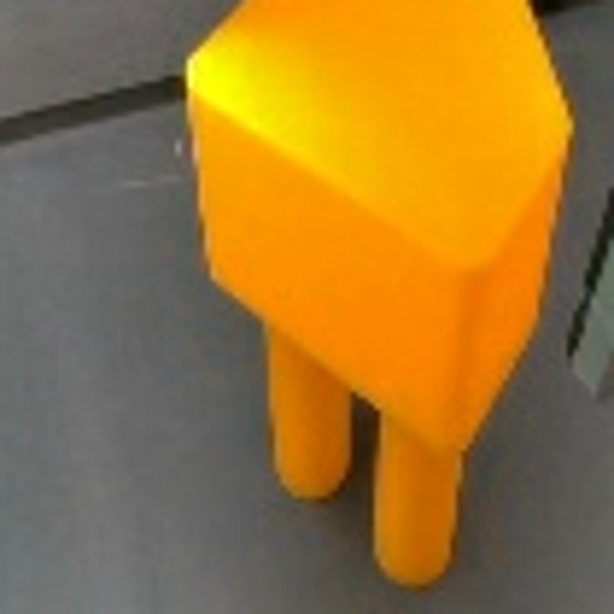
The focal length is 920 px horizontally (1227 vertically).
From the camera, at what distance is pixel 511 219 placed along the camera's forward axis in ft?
0.47

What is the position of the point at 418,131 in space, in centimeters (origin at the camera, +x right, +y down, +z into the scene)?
(1.9, -2.2, 15.3)

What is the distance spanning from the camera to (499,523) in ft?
0.76

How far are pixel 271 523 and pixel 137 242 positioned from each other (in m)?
0.09

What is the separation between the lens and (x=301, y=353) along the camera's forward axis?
19.8 cm

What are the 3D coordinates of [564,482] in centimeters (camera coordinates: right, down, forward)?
(6.7, 3.4, 23.6)

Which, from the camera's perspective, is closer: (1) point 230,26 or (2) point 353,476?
(1) point 230,26

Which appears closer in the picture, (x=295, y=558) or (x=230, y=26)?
(x=230, y=26)

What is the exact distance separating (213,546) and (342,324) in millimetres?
83

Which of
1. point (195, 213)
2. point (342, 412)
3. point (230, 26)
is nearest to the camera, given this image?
point (230, 26)

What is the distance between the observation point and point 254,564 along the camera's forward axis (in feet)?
0.75

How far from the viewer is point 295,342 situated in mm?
181

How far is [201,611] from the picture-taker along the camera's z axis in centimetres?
22.2

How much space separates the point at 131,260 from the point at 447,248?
0.16m

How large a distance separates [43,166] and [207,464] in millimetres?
106

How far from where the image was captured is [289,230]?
0.16 m

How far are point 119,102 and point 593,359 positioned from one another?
0.22 m

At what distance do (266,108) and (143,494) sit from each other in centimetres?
10.8

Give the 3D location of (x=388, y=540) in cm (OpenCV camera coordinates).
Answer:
(1.9, 4.1, 21.4)

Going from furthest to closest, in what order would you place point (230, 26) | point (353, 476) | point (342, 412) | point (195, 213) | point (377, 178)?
point (195, 213) > point (353, 476) > point (342, 412) > point (230, 26) > point (377, 178)

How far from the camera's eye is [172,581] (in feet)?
0.74

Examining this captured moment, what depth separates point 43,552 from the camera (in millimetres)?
231
